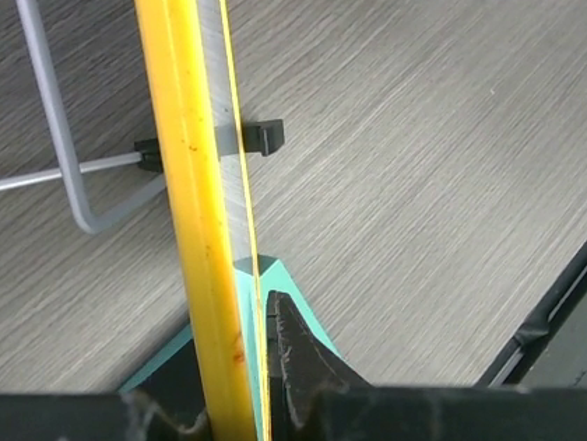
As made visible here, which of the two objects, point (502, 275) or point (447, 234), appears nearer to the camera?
point (447, 234)

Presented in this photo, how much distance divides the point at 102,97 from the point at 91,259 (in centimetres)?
7.5

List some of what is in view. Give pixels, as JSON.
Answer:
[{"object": "wire stand", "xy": [53, 105]}]

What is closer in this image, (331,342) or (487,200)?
(331,342)

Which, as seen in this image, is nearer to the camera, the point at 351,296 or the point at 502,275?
the point at 351,296

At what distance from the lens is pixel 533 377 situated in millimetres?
458

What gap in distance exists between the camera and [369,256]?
1.142ft

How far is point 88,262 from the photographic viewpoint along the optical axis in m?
0.25

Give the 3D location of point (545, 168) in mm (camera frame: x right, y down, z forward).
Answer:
(197, -40, 438)

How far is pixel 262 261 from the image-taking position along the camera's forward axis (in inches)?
11.56

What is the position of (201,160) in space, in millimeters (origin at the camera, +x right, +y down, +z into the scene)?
(-11, -7, 67)

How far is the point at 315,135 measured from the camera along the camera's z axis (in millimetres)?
315

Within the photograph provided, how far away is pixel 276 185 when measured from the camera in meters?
0.30

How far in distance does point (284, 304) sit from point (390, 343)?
25.6cm

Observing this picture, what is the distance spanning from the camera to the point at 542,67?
1.382ft

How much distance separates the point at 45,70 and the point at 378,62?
0.23 m

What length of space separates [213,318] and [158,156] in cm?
19.7

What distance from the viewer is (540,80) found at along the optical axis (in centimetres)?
42.1
